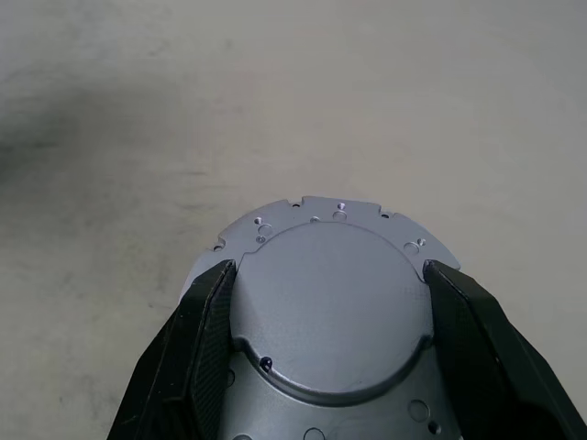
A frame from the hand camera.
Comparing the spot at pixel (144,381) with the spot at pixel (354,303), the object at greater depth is the spot at pixel (354,303).
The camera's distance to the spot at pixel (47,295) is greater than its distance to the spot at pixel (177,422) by 65 millimetres.
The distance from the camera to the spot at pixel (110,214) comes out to 148 millimetres.
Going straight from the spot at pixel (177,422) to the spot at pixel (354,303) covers 49 millimetres.
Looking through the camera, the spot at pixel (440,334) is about 87 millimetres away.
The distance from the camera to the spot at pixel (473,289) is 83 millimetres.
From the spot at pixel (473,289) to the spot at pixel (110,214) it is 135 millimetres.
